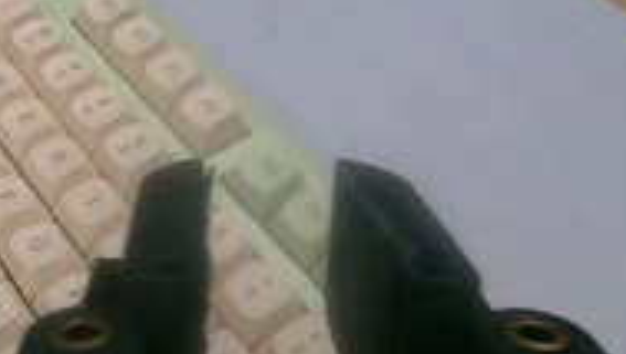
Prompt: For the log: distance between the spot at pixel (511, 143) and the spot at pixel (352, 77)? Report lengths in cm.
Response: 6.7 cm

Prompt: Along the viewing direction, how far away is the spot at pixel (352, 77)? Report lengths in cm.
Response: 30.1 cm

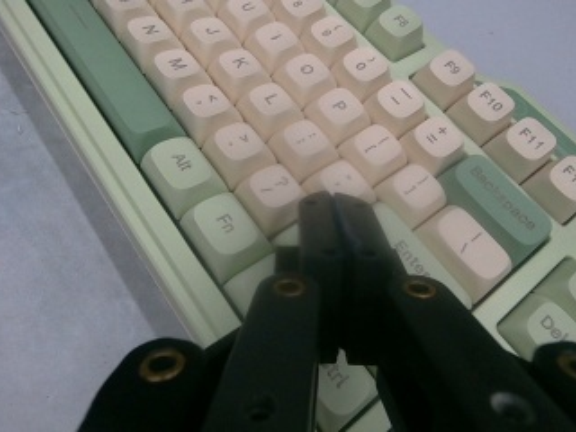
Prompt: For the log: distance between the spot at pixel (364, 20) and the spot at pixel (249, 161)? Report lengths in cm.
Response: 8.3 cm

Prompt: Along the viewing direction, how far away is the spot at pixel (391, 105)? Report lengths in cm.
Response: 13.2 cm

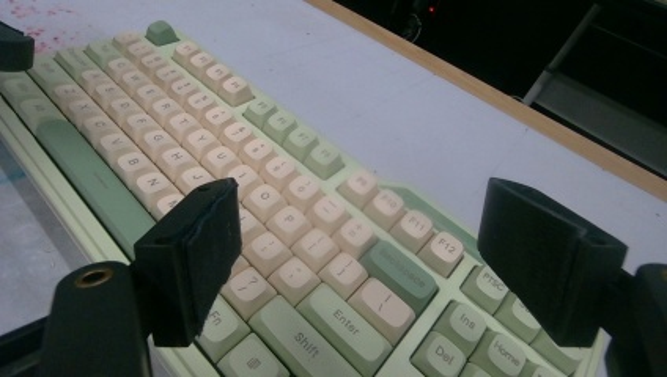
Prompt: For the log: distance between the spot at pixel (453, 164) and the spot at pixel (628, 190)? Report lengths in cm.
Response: 17.4 cm

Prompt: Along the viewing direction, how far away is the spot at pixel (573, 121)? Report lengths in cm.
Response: 138.7 cm

